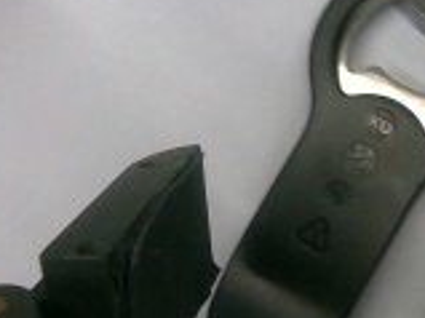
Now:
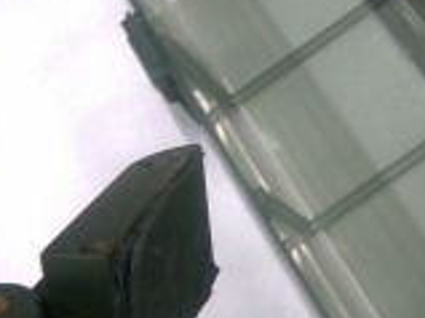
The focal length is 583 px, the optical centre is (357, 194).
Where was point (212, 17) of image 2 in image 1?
out of view
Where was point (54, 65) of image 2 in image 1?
out of view
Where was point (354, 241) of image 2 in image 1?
out of view
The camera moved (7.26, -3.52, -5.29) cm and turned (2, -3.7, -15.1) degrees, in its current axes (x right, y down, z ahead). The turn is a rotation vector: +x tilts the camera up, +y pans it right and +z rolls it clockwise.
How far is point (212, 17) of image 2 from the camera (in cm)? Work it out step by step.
Same point in image 1: out of view, so can't triangulate
Estimated depth ~ 19.4 cm
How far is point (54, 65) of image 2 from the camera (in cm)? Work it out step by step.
Same point in image 1: out of view, so can't triangulate
Estimated depth ~ 20.3 cm
